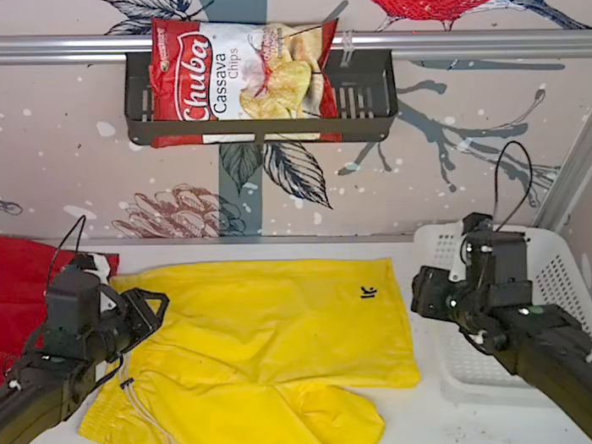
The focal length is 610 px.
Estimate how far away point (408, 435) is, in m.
0.969
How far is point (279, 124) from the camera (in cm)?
91.1
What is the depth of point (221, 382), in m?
1.004
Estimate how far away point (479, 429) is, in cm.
96.9
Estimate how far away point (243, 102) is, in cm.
91.3
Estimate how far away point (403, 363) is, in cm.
103.0
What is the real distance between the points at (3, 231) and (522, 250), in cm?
96.9
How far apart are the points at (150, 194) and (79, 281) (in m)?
0.517
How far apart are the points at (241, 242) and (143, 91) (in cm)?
42.3
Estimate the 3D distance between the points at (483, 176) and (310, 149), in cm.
34.8
